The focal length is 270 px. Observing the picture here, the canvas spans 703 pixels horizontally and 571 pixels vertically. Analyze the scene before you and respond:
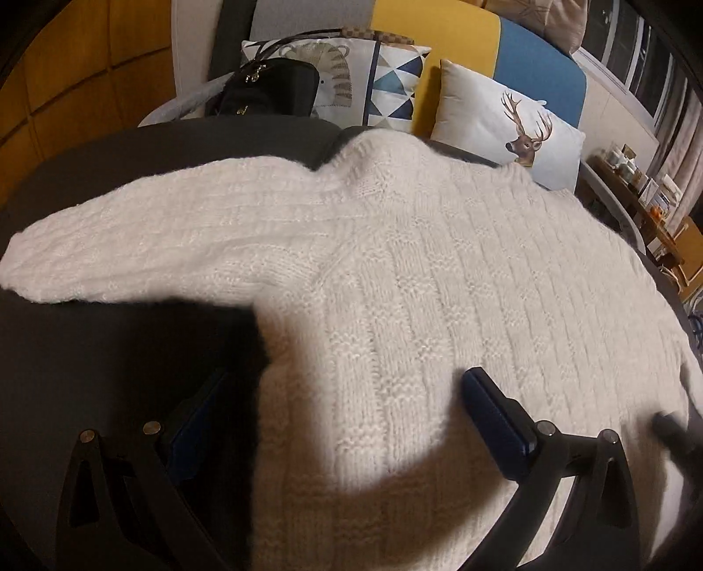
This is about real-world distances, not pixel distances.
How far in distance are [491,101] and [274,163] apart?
0.665 meters

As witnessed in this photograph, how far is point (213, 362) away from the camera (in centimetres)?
11.3

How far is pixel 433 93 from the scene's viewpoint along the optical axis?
0.585 meters

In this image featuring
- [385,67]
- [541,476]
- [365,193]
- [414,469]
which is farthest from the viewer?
[385,67]

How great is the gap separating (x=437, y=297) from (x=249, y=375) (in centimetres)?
9.9

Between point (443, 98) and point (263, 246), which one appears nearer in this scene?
point (263, 246)

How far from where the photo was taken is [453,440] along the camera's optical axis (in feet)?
0.308

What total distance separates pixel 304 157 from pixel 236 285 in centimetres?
15.7

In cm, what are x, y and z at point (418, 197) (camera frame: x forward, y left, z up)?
(18.1, -5.1, 6.8)

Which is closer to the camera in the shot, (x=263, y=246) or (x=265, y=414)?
(x=265, y=414)

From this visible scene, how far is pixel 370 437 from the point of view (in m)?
0.090

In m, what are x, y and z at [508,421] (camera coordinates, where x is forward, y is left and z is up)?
(0.071, -0.053, -0.042)

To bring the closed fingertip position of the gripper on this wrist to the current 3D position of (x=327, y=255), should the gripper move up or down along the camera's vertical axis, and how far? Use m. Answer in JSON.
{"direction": "up", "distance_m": 0.054}

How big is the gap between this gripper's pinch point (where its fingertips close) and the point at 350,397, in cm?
3.2

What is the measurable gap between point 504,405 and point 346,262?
0.099 metres

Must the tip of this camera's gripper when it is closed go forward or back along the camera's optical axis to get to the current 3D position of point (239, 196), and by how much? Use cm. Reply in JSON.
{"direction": "forward", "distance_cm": 2.8}

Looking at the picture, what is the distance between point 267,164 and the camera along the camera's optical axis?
0.177 metres

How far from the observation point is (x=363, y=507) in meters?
0.077

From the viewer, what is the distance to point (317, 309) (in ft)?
0.392

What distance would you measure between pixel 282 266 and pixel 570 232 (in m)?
0.272

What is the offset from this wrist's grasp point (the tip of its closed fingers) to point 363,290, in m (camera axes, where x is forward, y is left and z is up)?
(0.000, -0.009, 0.036)

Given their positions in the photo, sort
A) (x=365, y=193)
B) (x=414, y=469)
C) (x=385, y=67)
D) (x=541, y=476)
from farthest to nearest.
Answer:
(x=385, y=67)
(x=365, y=193)
(x=414, y=469)
(x=541, y=476)

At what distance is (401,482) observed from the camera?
8.4cm

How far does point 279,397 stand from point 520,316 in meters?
0.137

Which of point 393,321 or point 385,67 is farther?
point 385,67

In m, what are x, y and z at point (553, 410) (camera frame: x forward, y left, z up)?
(0.105, -0.112, -0.063)

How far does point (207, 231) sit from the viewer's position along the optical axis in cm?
14.1
